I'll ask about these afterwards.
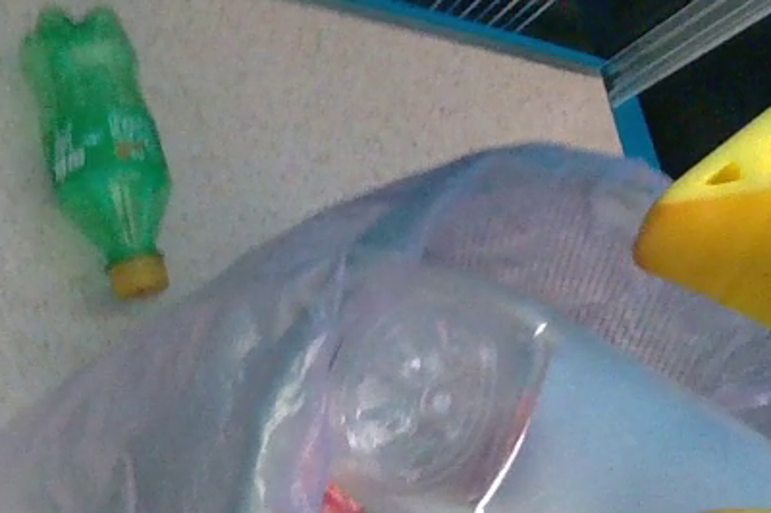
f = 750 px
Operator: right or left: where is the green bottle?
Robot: Left
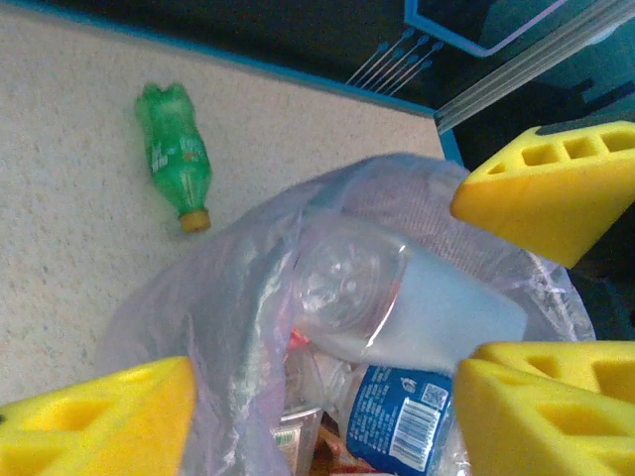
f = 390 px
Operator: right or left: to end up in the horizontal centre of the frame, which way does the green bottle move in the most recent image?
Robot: Right
